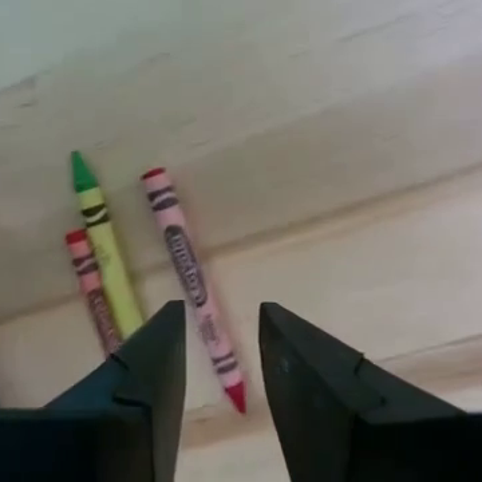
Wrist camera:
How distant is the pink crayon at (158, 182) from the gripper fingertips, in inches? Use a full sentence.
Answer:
The distance separating the pink crayon at (158, 182) from the fingertips is 2.2 inches.
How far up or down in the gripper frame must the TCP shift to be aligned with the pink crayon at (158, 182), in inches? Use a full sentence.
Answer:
The TCP, moving up or down in the gripper frame to center on the pink crayon at (158, 182), needs to go 1.0 inches up.
